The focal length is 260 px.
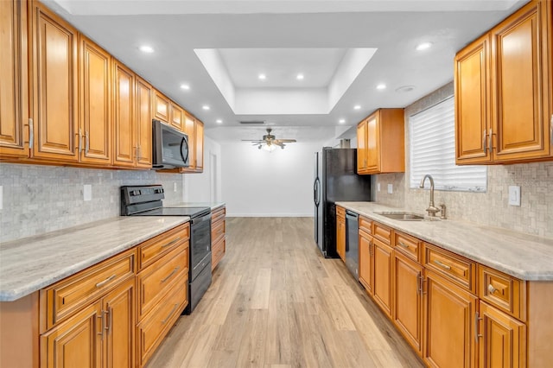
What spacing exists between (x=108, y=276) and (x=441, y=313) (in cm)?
185

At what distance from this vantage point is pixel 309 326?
2219mm

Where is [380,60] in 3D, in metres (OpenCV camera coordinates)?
(0.82, -0.98, 2.02)

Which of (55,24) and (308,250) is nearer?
(55,24)

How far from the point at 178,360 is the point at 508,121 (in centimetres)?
263

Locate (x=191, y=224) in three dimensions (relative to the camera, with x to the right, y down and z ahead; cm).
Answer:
(-82, 39, 248)

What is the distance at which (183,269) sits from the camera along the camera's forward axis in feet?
7.64

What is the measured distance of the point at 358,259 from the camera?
3.02 metres

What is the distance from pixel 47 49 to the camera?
1406 millimetres

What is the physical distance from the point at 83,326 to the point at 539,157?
2.37m

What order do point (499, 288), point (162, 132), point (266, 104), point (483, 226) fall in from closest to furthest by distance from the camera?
point (499, 288)
point (483, 226)
point (162, 132)
point (266, 104)

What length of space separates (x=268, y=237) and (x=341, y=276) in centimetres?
250

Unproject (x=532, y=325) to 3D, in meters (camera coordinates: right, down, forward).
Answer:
(1.02, 0.56, 1.02)

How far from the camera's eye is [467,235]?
65.2 inches

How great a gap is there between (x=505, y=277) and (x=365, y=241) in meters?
1.68

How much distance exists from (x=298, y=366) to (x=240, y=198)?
23.1 feet

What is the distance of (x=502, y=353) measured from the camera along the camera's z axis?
1.10 metres

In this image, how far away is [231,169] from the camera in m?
8.58

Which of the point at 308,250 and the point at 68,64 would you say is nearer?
the point at 68,64

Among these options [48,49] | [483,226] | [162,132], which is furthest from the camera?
[162,132]

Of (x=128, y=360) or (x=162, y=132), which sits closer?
(x=128, y=360)

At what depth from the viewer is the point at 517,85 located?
1444 mm

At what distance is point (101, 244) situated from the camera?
141 cm
